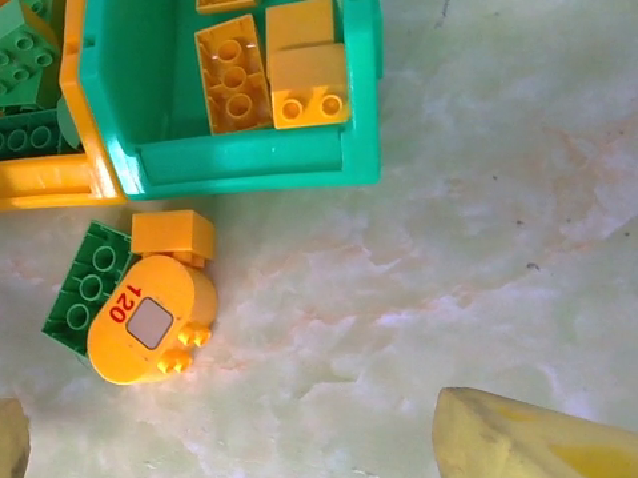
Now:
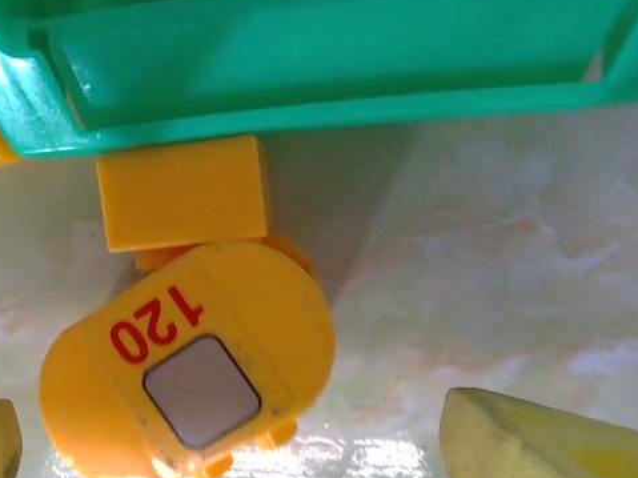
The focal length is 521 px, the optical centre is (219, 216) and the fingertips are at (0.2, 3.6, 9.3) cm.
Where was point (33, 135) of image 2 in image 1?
[132, 188]
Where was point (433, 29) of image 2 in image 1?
[275, 150]
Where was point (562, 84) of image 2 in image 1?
[333, 172]
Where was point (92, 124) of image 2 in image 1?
[154, 184]
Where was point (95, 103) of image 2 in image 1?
[155, 176]
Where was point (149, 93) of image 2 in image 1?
[176, 173]
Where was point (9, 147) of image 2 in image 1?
[122, 192]
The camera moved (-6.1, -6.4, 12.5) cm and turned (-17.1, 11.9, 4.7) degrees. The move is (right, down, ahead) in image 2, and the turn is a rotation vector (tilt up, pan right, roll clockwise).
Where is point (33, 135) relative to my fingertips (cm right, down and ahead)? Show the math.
Match in image 1: (132, 188)
Lens distortion: small
Without the rotation = (132, 188) rotated by (17.1, -11.9, -4.7) degrees = (-5, 30)
Shift in y = 30 - 135 = -105 px
Pixels from centre = 30 - 216 = -186 px
Depth = (focal length * move down - pixels from centre * move ahead) / shift = (521 * (-6.4) - (-186) * 12.5) / (-105) = (-3334.4 - (-2325)) / (-105) = -1009.4 / (-105) = 9.6 cm
Right of the camera = (x - centre x) * depth / focal length = (33 - 219) * 9.6 / 521 = -3.4 cm
Down from the camera = (y - centre y) * depth / focal length = (135 - 216) * 9.6 / 521 = -1.5 cm
From the fingertips = (right, down, depth) - fingertips = (-3.4, -1.5, 9.6) - (0.2, 3.6, 9.3) = (-3.6, -5.1, 0.3) cm
Between the fingers? no
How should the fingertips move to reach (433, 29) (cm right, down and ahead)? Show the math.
Match in image 1: (275, 150)
Lens distortion: small
Without the rotation = (275, 150) rotated by (17.1, -11.9, -4.7) degrees = (153, -20)
Shift in x = 153 - 433 = -280 px
Pixels from centre = 153 - 219 = -66 px
Depth = (focal length * move right - pixels from centre * move ahead) / shift = (521 * (-6.1) - (-66) * 12.5) / (-280) = (-3178.1 - (-825)) / (-280) = -2353.1 / (-280) = 8.4 cm
Right of the camera = (x - centre x) * depth / focal length = (433 - 219) * 8.4 / 521 = 3.5 cm
Down from the camera = (y - centre y) * depth / focal length = (29 - 216) * 8.4 / 521 = -3.0 cm
From the fingertips = (right, down, depth) - fingertips = (3.5, -3.0, 8.4) - (0.2, 3.6, 9.3) = (3.3, -6.6, -0.9) cm
Between the fingers? no
